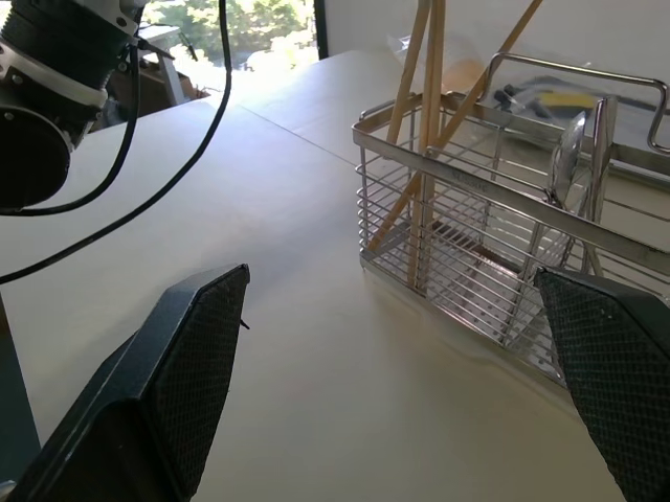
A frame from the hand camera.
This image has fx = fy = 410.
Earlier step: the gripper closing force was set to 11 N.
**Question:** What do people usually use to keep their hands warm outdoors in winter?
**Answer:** Gloves or mittens

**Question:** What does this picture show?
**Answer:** A black two-fingered gripper is over a white table, near a metal wire basket that holds wooden chopsticks and metal utensils.

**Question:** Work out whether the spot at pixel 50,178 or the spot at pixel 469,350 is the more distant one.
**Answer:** The spot at pixel 469,350 is more distant.

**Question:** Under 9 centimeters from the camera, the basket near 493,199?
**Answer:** no

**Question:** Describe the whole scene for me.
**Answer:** A robot's wrist camera looks across a pale table, with the dark gripper fingers at the lower left and right. A wire utensil basket stands on the right, with plastic-wrapped items behind it. Part of a black and white robot arm and its cable are at the upper left, and a bright window with greenery outside is in the background.

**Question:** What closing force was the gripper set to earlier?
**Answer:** 11 N

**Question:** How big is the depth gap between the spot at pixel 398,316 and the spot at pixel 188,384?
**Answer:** 26.8 centimeters behind.

